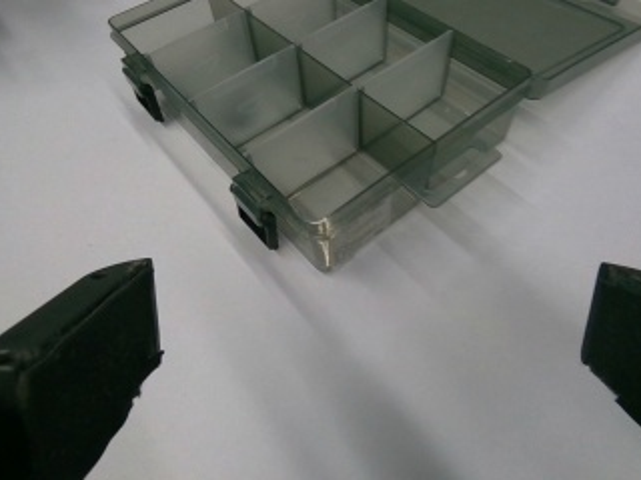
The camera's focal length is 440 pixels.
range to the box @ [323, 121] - 199 millimeters.
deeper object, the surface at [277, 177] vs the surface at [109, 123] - The surface at [109, 123].
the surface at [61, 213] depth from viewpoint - 233 millimeters.
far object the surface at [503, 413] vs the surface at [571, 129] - The surface at [571, 129].
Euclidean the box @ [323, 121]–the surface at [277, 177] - 33 millimeters.
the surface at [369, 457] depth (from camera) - 155 millimeters.
